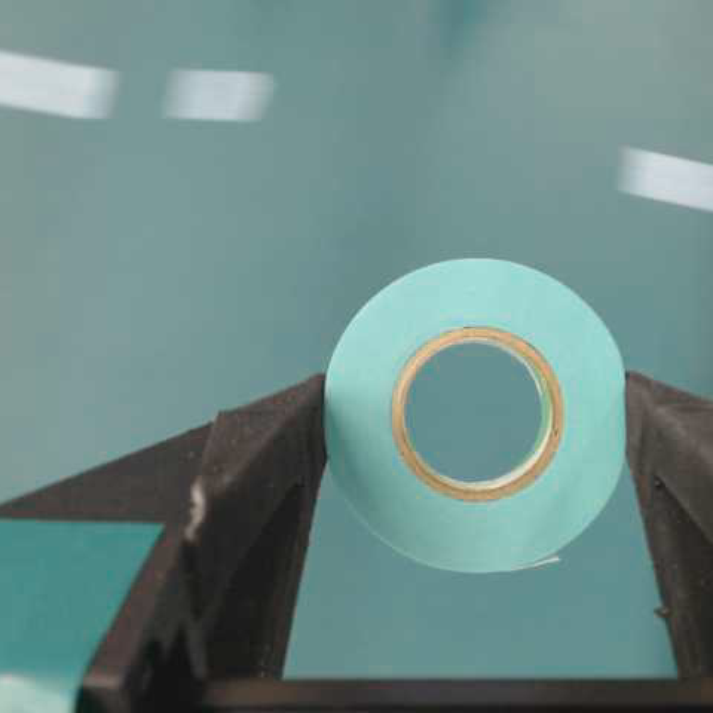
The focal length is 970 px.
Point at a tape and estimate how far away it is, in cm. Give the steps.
Position in the image: (501, 523)
Edges: (475, 260), (475, 571)
Apparent size = 571 − 260 = 311 px
True size ≈ 5.4 cm
Depth = focal length × true size ÷ apparent size = 970 × 5.4 ÷ 311 = 16.8 cm
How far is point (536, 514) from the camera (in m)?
0.167
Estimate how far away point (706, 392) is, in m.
0.364
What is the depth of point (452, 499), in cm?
16.8
